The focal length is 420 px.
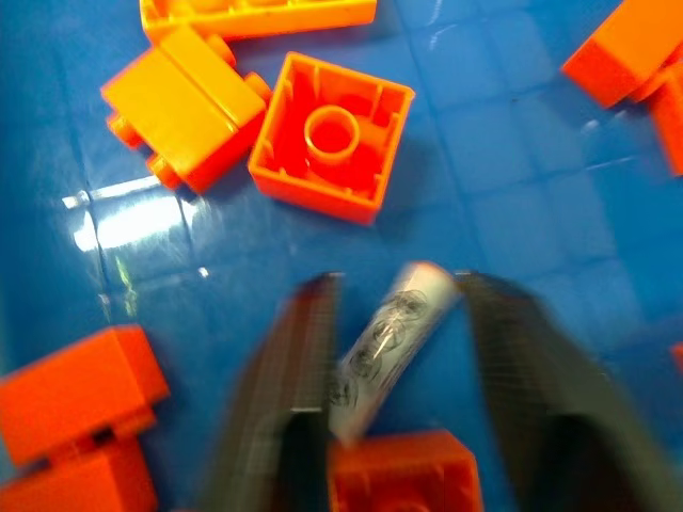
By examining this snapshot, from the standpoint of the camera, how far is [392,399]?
11.4 cm

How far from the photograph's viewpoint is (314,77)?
0.108 meters

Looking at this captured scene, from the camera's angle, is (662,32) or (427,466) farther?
(662,32)

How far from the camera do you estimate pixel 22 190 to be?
0.399 feet

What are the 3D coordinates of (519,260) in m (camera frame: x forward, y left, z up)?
(0.126, -0.055, -0.001)

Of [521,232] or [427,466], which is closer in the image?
[427,466]

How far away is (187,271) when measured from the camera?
0.119 meters

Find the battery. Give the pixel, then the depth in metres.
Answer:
(385, 345), 0.107 metres

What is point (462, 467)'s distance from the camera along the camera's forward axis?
0.306 feet

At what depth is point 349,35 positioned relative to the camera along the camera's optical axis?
13.4cm

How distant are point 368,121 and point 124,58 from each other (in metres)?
0.079

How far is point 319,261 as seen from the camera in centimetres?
12.1

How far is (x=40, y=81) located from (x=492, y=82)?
0.466 feet

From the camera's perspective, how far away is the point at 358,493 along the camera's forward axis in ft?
0.306

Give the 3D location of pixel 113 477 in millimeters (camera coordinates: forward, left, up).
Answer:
(93, 50, -50)

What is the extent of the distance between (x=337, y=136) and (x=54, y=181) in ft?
0.276

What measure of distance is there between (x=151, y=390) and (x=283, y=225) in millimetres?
55
